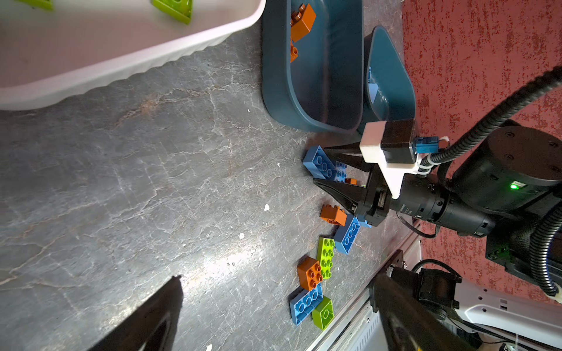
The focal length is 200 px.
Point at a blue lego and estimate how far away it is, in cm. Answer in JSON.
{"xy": [307, 300], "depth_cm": 31.6}
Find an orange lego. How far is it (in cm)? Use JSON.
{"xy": [309, 269], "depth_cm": 30.1}
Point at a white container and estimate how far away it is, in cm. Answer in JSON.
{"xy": [71, 49], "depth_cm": 14.7}
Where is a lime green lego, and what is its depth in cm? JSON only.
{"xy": [323, 313], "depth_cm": 32.0}
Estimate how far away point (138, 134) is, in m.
0.177
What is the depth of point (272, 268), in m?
0.277
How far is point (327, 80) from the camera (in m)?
0.346
